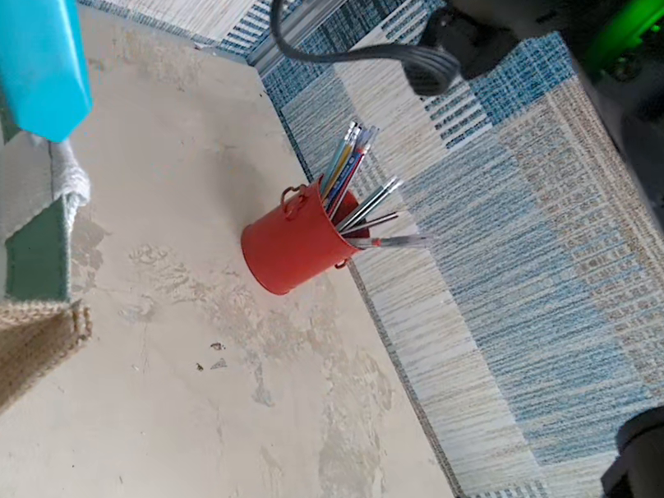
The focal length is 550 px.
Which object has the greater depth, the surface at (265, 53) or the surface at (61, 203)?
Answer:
I think the surface at (265, 53).
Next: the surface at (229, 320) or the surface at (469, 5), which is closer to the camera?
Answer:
The nearer one is the surface at (469, 5).
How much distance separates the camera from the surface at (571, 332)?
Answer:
0.807 m, roughly.
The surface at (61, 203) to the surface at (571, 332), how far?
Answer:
Roughly 0.758 m.
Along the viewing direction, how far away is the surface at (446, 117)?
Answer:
The camera is 0.874 m from the surface at (446, 117).
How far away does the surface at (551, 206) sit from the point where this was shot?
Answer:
0.815 m.
